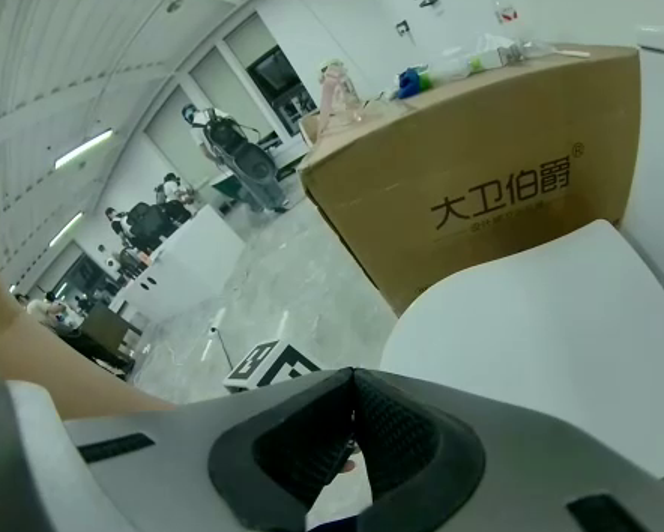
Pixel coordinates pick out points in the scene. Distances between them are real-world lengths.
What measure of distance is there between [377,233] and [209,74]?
463.9 cm

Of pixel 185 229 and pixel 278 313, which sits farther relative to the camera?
pixel 185 229

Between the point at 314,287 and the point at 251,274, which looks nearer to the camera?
the point at 314,287

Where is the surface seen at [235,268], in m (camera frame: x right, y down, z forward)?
(-0.913, 0.023, 2.081)

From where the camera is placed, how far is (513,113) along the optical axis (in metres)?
0.28

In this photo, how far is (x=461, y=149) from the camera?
1.169 ft

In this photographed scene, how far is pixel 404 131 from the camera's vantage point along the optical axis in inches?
13.93

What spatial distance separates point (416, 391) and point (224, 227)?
244.0cm

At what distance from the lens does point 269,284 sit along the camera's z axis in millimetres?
1525

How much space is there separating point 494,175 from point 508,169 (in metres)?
0.03

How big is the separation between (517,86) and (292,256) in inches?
60.05

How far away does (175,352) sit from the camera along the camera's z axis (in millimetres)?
1653

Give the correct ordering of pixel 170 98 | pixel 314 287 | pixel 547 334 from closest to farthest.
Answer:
pixel 547 334
pixel 314 287
pixel 170 98

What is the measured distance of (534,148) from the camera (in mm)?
313

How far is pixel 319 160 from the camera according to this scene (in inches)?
16.48

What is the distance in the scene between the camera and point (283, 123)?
359.1cm

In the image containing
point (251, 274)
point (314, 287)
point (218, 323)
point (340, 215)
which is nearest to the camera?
point (340, 215)

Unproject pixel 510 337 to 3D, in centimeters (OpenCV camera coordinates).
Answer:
(25.4, 10.5, 26.3)

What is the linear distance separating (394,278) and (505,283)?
1.136ft

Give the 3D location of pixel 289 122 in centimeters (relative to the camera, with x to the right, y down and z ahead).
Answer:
(-78.8, -248.5, 356.4)

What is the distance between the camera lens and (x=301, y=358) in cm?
20.8

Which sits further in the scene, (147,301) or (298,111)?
(298,111)

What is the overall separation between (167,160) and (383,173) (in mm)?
5402
